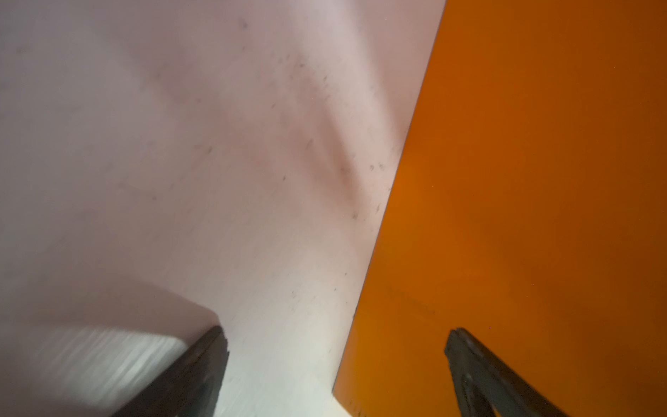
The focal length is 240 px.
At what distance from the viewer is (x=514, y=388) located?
0.07 m

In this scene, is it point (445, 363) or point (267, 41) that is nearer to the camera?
point (267, 41)

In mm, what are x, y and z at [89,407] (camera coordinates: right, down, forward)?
(-70, 53, 69)

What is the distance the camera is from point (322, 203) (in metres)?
0.12

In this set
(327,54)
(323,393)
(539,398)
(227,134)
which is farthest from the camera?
(323,393)

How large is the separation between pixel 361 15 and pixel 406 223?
0.11 m

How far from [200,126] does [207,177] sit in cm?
1.5

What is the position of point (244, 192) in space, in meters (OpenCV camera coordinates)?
(-0.034, -0.006, 0.091)

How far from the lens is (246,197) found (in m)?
0.09

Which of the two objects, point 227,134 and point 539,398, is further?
point 227,134

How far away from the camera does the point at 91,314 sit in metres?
0.07

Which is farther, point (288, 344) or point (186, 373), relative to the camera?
point (288, 344)

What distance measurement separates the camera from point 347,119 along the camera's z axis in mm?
123

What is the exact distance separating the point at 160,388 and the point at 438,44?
222 mm

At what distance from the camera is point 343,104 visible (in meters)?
0.12

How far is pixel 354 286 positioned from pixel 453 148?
3.91 inches

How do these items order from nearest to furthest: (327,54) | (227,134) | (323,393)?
1. (227,134)
2. (327,54)
3. (323,393)

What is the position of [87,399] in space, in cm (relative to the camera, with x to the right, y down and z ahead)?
(-7.0, 5.1, 6.8)

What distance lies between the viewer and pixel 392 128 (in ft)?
0.50

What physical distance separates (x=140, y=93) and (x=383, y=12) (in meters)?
0.12

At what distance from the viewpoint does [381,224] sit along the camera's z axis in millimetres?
162

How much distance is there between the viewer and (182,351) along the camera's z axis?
0.277 ft

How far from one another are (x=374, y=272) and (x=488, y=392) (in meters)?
0.09
